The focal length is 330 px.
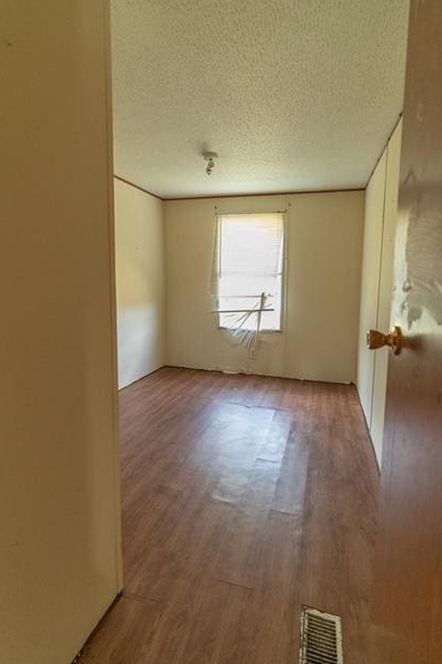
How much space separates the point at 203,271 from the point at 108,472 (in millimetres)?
3606

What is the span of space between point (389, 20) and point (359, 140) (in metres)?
1.26

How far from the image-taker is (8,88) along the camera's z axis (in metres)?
0.74

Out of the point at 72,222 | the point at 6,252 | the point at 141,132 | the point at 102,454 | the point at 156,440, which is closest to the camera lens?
the point at 6,252

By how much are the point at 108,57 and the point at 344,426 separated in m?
3.09

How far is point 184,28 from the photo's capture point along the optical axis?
1.32 m

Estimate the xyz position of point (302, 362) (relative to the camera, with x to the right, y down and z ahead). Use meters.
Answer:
(1.09, 0.38, 4.39)

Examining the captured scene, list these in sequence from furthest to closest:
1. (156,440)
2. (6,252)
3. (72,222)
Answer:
1. (156,440)
2. (72,222)
3. (6,252)

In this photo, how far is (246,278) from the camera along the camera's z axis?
4.42 meters

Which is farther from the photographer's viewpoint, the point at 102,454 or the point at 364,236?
the point at 364,236

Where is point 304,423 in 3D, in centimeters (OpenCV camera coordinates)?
(78, 84, 312)

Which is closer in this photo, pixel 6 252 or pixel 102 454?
pixel 6 252

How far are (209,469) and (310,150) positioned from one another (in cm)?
267

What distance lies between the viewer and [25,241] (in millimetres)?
829

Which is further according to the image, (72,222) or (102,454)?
(102,454)

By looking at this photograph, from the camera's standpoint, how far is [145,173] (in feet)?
11.1

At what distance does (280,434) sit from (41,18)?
2.88m

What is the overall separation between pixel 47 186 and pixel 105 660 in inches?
61.7

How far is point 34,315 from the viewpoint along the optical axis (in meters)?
0.88

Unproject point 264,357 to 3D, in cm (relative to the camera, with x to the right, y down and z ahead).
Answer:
(59, 34, 454)

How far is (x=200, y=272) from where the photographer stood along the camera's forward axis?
461cm

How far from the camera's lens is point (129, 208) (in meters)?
3.78

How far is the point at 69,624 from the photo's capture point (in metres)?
1.14
